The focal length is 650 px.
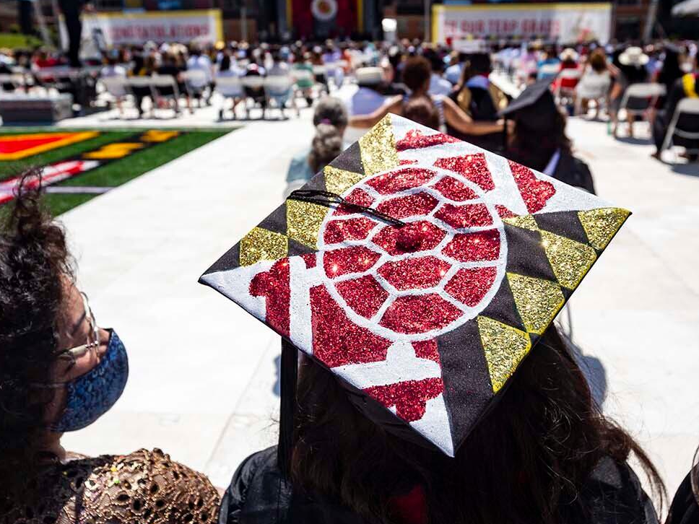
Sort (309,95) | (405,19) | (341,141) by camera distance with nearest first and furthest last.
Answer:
(341,141) → (309,95) → (405,19)

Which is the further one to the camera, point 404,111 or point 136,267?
point 136,267

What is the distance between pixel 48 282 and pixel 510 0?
127 feet

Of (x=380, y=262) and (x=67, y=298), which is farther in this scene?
(x=67, y=298)

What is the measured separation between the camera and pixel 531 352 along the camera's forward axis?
1.06 meters

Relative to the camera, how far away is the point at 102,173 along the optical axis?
888cm

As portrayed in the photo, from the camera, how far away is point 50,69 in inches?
626

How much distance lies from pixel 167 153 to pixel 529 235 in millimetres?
9794

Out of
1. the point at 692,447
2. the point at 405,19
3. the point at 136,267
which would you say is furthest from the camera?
the point at 405,19

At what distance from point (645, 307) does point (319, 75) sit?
55.5 feet

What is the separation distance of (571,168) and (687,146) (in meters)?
5.66

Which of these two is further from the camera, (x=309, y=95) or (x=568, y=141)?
(x=309, y=95)

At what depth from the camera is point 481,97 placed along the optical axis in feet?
15.3

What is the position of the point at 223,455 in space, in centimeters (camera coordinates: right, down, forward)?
(-55, 84, 298)

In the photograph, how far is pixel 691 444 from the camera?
288cm

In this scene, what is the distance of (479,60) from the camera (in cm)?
494

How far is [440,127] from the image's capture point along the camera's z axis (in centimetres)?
433

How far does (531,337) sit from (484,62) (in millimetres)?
4417

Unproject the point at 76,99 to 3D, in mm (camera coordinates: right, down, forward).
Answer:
(-6388, -3839, 15158)

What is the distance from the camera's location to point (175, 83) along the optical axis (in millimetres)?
14250

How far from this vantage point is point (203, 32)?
33001mm

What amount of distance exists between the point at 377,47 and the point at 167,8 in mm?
18777

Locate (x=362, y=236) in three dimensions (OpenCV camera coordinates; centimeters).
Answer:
(2, -5, 108)
